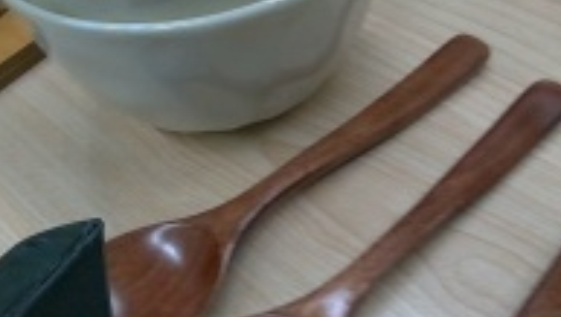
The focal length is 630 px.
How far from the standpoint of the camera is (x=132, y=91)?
179 mm

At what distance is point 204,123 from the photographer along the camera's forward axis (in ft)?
0.632

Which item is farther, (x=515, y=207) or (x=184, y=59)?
(x=515, y=207)

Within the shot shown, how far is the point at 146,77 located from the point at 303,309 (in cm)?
7.3

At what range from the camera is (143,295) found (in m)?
0.164

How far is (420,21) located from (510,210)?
9.1cm

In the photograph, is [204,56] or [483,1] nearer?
[204,56]

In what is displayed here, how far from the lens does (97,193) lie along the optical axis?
0.208 meters

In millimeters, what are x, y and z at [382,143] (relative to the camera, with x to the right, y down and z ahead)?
(34, -4, 207)

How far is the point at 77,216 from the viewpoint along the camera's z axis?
0.204 m

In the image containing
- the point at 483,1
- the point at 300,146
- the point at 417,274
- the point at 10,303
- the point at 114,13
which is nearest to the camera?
the point at 10,303

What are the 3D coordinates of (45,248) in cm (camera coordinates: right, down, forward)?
(-3.1, 1.2, 8.4)

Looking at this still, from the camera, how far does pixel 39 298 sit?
0.243ft

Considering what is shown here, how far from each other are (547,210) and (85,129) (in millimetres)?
157

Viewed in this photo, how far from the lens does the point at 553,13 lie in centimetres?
23.8

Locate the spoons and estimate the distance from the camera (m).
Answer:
(425,210), 0.178 m

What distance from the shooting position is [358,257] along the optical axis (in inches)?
6.64
